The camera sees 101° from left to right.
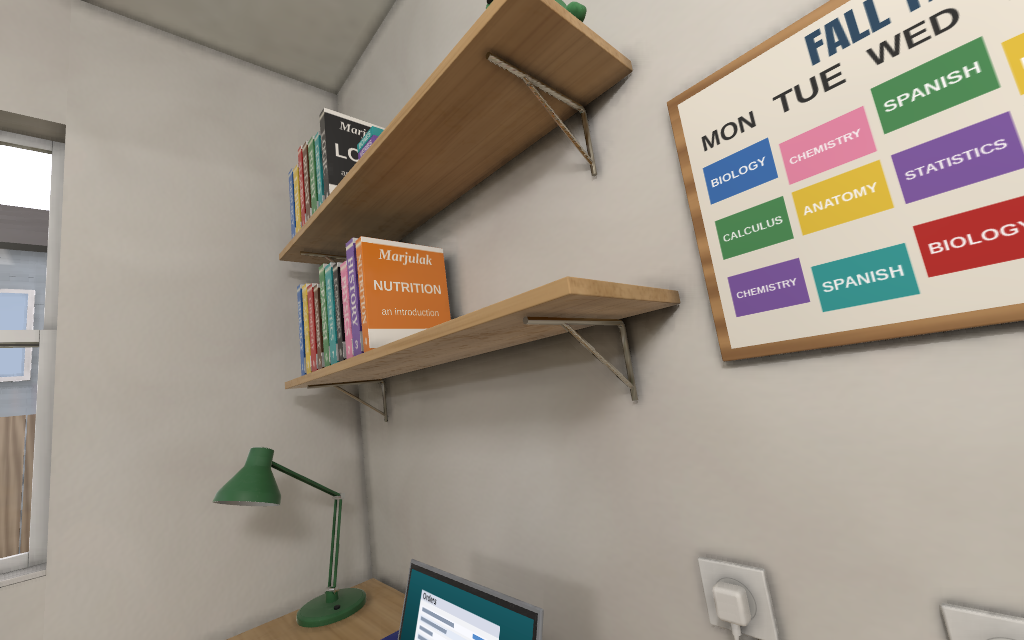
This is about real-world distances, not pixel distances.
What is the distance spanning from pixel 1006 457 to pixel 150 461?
151.0 cm

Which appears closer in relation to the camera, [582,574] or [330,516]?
[582,574]

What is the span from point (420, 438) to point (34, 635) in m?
0.849

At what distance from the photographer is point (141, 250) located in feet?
3.666

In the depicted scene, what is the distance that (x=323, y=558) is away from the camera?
124.9 cm

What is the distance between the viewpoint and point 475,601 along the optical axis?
612 millimetres

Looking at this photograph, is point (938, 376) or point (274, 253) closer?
point (938, 376)

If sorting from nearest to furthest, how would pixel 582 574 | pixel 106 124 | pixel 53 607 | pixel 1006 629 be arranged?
pixel 1006 629
pixel 582 574
pixel 53 607
pixel 106 124

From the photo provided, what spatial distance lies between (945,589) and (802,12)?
641mm

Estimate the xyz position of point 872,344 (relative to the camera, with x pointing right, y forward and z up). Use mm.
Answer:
(387, 454, -26)

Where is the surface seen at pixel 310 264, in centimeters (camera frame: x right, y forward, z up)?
(-67.0, 140.6, 18.5)

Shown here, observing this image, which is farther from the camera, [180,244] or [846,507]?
[180,244]

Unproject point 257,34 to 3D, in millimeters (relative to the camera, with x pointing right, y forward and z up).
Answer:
(-792, 1315, 888)

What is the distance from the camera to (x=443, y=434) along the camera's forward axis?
3.443 feet

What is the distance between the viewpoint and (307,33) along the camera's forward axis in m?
1.335

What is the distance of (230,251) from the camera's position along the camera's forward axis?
1.256 meters

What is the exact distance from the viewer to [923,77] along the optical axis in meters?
0.416

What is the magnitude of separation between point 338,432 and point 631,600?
101.7 cm

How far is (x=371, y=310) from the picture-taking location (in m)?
0.849

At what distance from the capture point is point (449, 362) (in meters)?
1.035

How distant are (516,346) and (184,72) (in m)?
1.345

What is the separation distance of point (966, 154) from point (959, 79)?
0.237 feet

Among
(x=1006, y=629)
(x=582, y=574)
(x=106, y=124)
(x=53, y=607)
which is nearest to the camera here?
(x=1006, y=629)
